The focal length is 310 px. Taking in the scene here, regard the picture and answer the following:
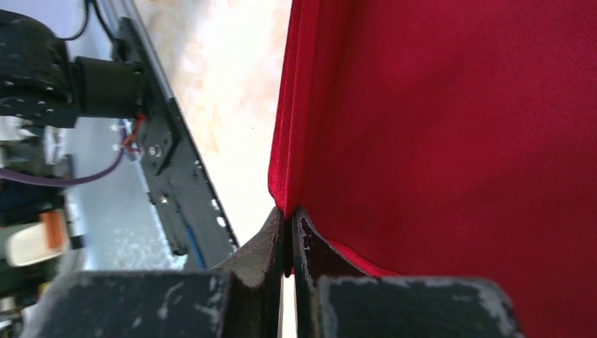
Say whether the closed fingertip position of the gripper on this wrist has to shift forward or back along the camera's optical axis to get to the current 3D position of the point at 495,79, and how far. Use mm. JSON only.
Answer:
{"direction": "back", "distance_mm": 20}

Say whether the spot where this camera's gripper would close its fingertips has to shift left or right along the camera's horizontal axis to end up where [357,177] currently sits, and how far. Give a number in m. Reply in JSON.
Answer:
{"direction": "right", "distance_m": 0.036}

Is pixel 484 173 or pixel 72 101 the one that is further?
pixel 72 101

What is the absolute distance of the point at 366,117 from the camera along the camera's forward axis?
6.37 inches

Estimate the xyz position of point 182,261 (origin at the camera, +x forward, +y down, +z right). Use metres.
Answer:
(0.323, 0.096, -0.124)

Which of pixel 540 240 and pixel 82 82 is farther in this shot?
pixel 82 82

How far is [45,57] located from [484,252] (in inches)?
14.27

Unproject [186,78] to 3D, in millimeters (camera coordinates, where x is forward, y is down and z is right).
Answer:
(294, -90, -108)

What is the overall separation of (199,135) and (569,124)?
26.2 cm

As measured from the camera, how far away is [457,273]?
0.523ft

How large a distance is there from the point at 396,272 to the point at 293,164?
3.51 inches

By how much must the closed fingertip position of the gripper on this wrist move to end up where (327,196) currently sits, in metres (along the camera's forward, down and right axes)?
(0.023, -0.006, 0.020)

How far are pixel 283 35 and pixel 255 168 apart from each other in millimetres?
96

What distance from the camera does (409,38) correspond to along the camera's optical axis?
0.14 metres

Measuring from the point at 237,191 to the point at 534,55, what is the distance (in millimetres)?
205

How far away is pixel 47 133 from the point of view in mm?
790

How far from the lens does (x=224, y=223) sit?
0.27m

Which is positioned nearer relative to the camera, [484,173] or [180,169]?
[484,173]

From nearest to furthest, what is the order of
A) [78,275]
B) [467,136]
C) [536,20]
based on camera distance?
[78,275]
[536,20]
[467,136]

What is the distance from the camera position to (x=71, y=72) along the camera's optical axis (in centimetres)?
29.1

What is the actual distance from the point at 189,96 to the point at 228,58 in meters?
0.07

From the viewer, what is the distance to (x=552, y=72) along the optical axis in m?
0.12

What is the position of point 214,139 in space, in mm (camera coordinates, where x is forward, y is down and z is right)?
(269, -28, -75)

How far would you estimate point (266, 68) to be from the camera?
214 mm

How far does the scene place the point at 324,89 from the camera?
157 mm

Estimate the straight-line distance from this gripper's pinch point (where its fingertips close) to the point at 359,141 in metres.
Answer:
0.05

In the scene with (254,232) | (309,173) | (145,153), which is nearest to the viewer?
(309,173)
